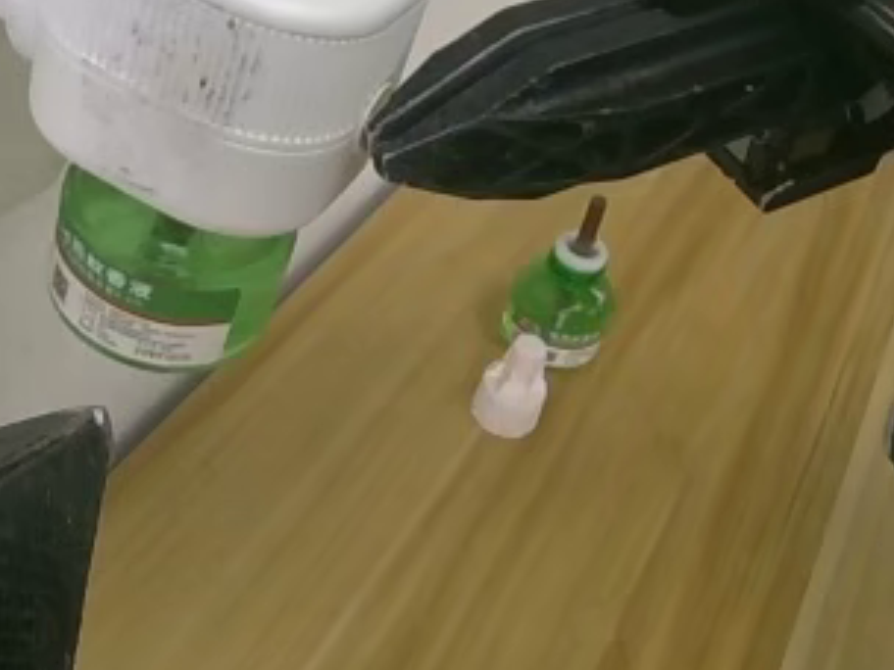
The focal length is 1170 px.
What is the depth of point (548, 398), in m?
0.481
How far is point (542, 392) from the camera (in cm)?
45.6
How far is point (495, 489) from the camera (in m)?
0.441
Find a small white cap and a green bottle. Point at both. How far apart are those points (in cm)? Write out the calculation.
Small white cap: at (513, 389), depth: about 45.2 cm
Green bottle: at (166, 298), depth: about 20.0 cm
Difference across the image: about 8.6 cm
Depth difference = 45.2 - 20.0 = 25.2 cm
Distance = sqrt(difference across the image^2 + depth difference^2) = sqrt(8.6^2 + 25.2^2) = 26.6 cm
